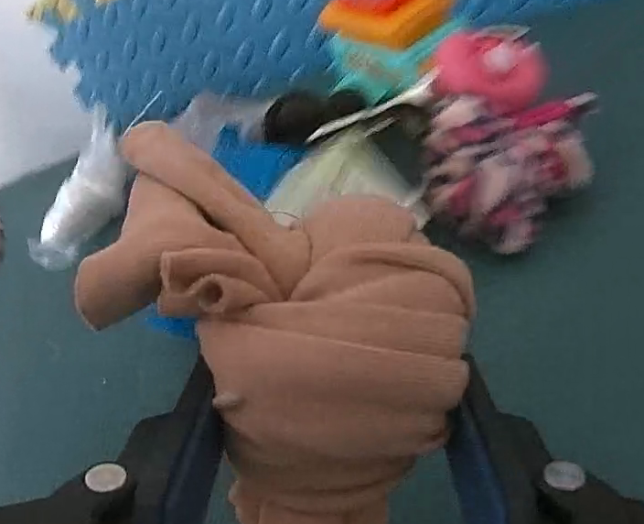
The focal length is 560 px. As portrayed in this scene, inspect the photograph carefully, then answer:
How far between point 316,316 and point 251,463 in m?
0.03

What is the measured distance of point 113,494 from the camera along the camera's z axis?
75mm

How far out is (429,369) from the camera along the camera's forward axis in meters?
0.10

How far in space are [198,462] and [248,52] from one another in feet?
1.26

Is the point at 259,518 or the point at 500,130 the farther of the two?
the point at 500,130

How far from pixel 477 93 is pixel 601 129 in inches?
3.02

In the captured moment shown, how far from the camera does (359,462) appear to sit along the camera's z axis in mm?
101

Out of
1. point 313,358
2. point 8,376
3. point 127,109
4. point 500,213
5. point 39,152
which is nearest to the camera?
point 313,358

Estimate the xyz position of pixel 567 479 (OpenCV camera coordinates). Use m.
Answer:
(0.037, 0.034, 0.076)

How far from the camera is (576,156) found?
0.20 meters

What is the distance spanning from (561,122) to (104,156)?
0.26 metres

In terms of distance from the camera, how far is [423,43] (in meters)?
0.25

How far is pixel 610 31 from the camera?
0.28 metres

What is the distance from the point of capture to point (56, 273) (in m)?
0.34

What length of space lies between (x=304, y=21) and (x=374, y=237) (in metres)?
0.33

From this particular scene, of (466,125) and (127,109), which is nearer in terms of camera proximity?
(466,125)

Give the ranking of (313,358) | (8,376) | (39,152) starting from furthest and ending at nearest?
(39,152), (8,376), (313,358)

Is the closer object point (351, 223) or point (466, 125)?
point (351, 223)

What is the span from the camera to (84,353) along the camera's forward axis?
0.28 m

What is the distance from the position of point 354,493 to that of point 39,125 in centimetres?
54.9

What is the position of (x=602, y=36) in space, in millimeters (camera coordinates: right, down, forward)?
(165, -130, 281)

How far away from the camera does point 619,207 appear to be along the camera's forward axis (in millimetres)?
204

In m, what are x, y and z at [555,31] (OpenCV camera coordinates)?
(0.144, -0.140, 0.304)
